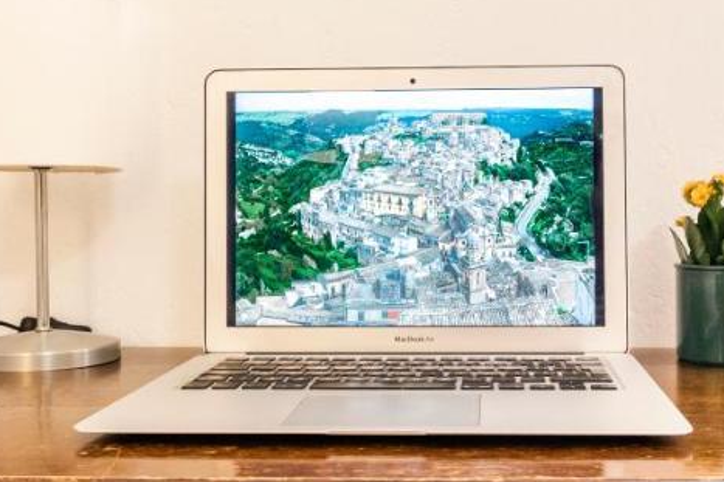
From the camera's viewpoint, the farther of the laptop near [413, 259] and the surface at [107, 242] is the surface at [107, 242].
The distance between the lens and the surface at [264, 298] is 76.0 cm.
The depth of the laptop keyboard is 66.5 cm.
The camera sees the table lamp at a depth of 74.7 cm.
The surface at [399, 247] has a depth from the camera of 75.4 cm.
